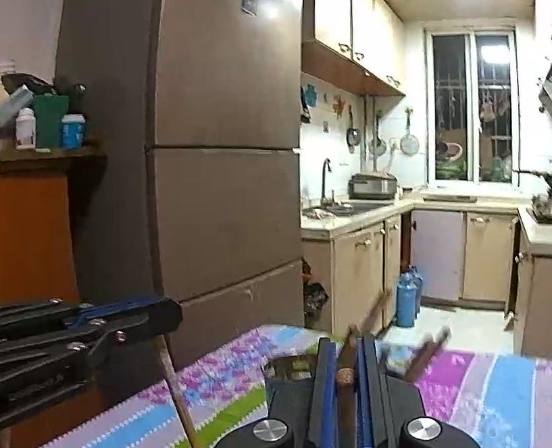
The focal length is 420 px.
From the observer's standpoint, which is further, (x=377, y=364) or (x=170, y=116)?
(x=170, y=116)

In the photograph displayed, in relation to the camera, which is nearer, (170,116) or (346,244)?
(170,116)

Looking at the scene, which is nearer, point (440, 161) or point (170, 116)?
point (170, 116)

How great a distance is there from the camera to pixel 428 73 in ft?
10.49

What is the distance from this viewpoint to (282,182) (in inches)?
48.47

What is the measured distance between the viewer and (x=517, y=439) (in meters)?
0.40

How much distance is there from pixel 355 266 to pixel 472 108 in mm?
2070

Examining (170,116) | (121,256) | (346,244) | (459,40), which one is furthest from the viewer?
(459,40)

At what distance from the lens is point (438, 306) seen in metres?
2.92

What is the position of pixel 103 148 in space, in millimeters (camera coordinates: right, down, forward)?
(-445, -191, 991)

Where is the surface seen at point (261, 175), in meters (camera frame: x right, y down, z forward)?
(-0.040, -0.133, 1.148)

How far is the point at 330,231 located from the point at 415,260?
4.949 feet

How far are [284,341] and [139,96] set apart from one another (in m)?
0.62

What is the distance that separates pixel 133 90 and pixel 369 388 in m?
0.95

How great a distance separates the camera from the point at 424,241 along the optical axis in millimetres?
2910

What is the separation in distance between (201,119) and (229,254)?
0.34m

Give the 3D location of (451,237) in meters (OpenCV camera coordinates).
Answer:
(1.251, 0.095, 2.796)

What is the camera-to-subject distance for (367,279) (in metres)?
2.12

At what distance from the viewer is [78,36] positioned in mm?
1076

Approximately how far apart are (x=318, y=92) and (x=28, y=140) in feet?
7.44

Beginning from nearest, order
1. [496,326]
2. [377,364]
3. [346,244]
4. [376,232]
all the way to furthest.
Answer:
[377,364]
[346,244]
[376,232]
[496,326]

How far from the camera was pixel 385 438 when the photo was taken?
0.08 m

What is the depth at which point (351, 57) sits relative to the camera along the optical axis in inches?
86.56
